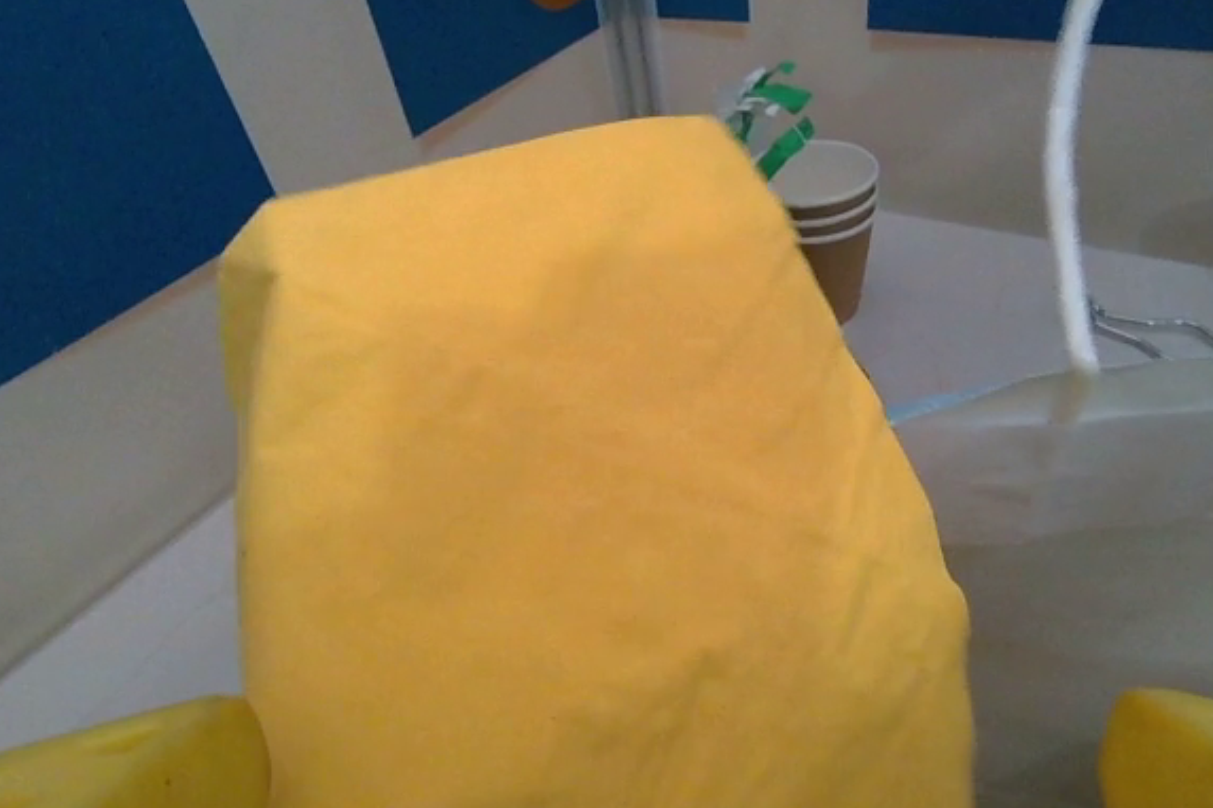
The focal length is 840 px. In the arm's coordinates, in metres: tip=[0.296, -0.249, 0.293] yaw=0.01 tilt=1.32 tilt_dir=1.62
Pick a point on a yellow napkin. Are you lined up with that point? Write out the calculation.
Yellow napkin: at (582, 558)
Going straight down, the gripper lands at: (699, 805)
Error right in the picture ~ -0.012 m
Error up in the picture ~ 0.024 m
Picture right, in the arm's axes = (cos(yaw), sin(yaw)) = (cos(0.01), sin(0.01)) = (1.000, 0.010)
Picture up, in the arm's axes = (-sin(yaw), cos(yaw)) = (-0.010, 1.000)
Move = error right * picture right + error up * picture up = -0.012 * (1.000, 0.010) + 0.024 * (-0.010, 1.000) = (-0.012, 0.024) m
New position = tip + move = (0.296, -0.249) + (-0.012, 0.024) = (0.284, -0.225) m
Distance to move = sqrt((-0.012)**2 + 0.024**2) = 0.027 m
Lined up (within 0.02 m)? 0.027 >= 0.02, so no
